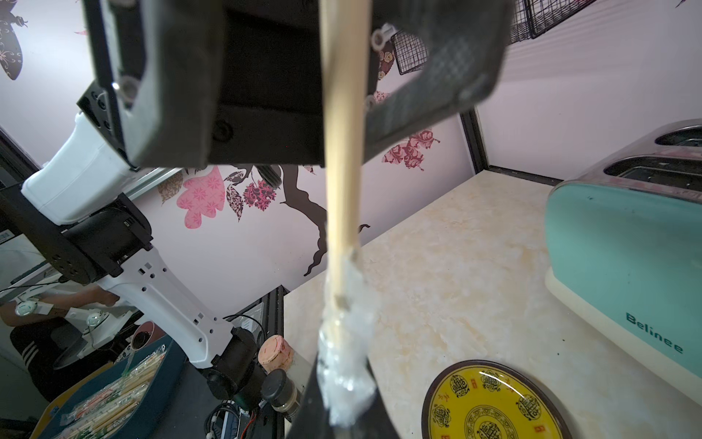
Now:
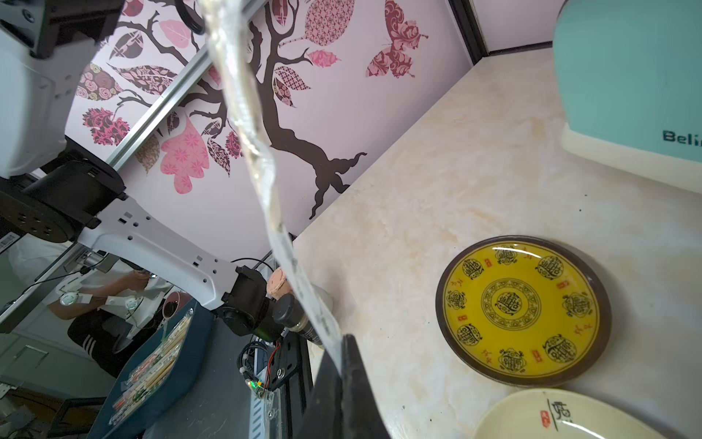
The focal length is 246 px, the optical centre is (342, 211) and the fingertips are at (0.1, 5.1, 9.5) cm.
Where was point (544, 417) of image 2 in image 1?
out of view
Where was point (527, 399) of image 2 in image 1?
out of view
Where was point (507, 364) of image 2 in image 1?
out of view
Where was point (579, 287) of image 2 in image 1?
[553, 436]
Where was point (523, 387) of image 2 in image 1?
out of view
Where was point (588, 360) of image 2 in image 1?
out of view
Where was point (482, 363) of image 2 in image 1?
out of view
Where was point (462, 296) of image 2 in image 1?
[447, 413]
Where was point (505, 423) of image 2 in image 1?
out of view
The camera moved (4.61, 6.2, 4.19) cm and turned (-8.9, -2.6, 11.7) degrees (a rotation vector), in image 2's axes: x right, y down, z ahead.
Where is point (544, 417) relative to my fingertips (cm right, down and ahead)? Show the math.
Match in image 1: out of view, so can't triangulate
Estimated depth ≈ 19.8 cm
Right of the camera ≈ 16.3 cm
Down from the camera ≈ 15.6 cm
Offset = (right, down, depth) - fingertips = (16.3, 15.6, 19.8) - (0.1, 5.1, 9.5) = (16.2, 10.5, 10.3) cm
Between the fingers? no
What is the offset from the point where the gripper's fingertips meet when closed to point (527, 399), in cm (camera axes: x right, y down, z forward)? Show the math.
Match in image 1: out of view, so can't triangulate
Estimated depth ≈ 20.4 cm
Right of the camera ≈ 15.4 cm
Down from the camera ≈ 14.6 cm
Offset = (right, down, depth) - fingertips = (15.4, 14.6, 20.4) - (0.1, 5.1, 9.5) = (15.3, 9.5, 10.9) cm
Between the fingers? no
